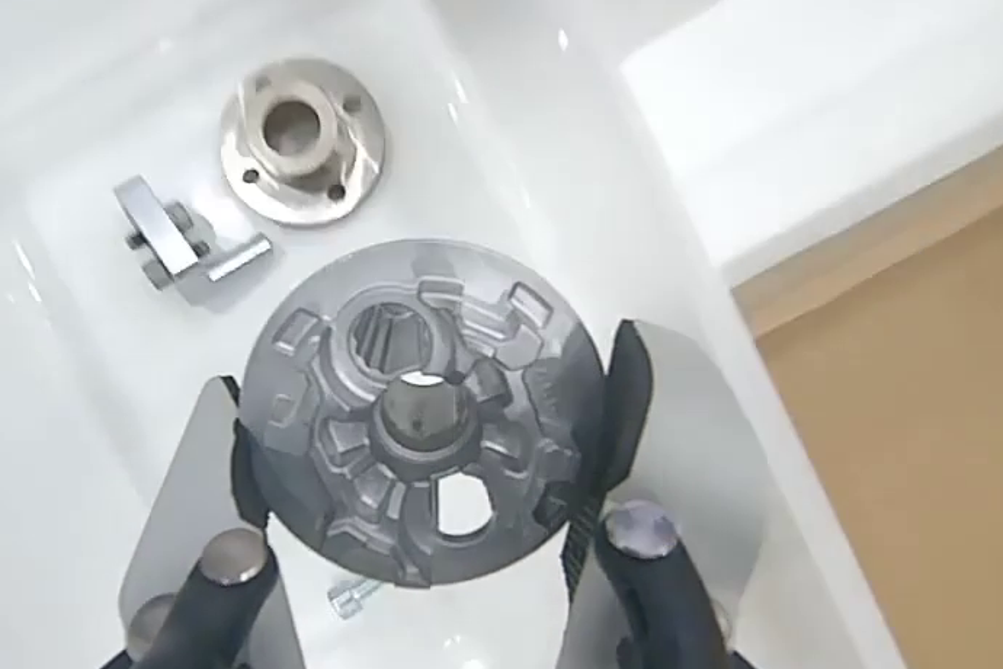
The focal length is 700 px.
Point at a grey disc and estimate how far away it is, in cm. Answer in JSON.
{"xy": [422, 470], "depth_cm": 11.2}
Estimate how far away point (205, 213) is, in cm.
24.4
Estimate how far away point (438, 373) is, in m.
0.111
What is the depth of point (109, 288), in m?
0.245
